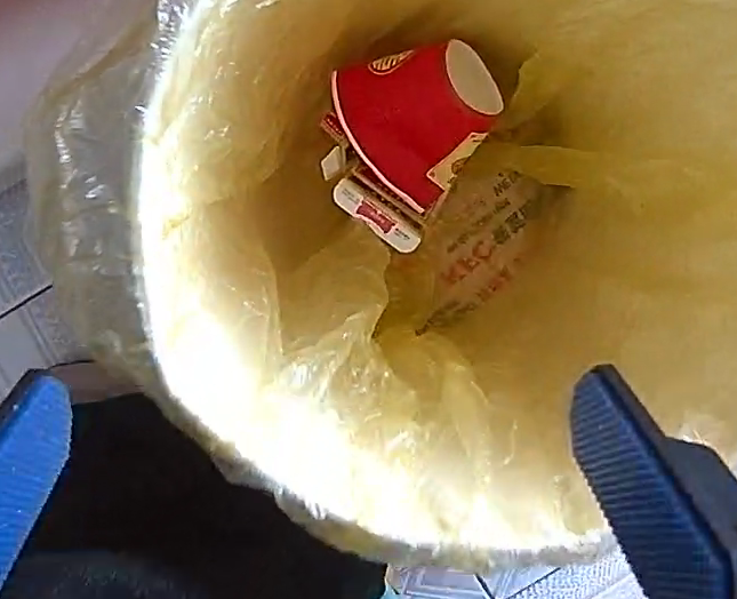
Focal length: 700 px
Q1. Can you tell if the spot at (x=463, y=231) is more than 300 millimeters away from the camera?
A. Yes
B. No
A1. A

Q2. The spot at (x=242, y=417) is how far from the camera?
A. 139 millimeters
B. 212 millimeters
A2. B

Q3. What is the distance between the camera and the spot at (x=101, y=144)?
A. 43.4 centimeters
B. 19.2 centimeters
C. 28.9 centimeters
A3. B

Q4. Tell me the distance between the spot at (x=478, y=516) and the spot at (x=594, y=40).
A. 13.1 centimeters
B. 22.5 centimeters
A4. B

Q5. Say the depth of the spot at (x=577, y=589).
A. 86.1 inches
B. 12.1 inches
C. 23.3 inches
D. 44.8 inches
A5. C

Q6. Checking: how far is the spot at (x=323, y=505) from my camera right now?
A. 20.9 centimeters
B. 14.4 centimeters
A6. A

